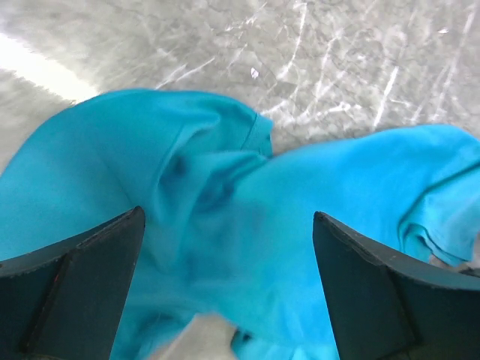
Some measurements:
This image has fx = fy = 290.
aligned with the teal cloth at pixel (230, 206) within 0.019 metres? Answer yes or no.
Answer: No.
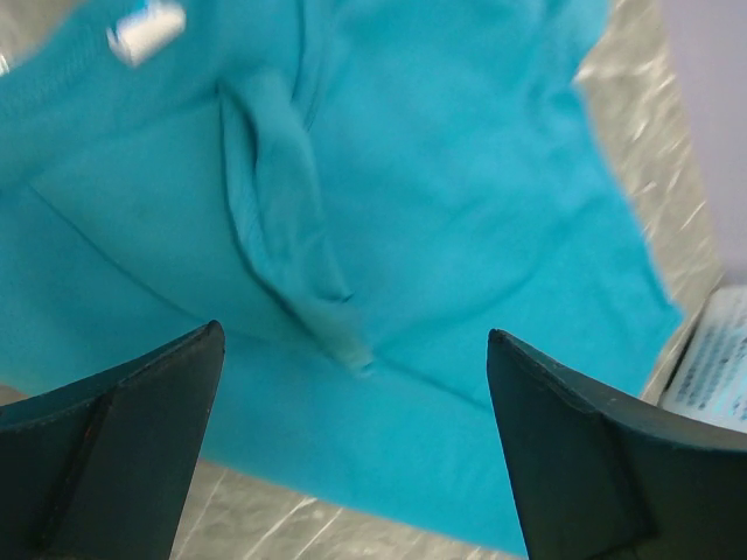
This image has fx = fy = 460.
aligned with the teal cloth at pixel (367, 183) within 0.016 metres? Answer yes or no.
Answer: No.
